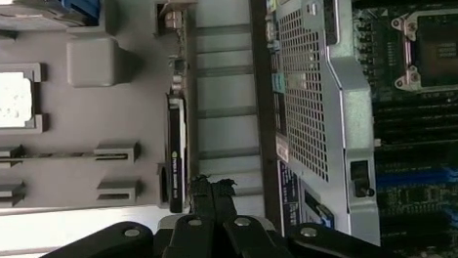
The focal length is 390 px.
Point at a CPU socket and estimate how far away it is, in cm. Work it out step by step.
Location: (447, 42)
Opposite edges: (442, 10), (447, 89)
Span in the image = √((447 − 442)² + (89 − 10)²) = 79 px
True span ≈ 7.3 cm
Distance = focal length × true span ÷ span in the image = 390 × 7.3 ÷ 79 = 36.0 cm
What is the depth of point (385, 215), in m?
0.357
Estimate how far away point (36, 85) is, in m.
0.356
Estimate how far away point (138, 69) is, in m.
0.364
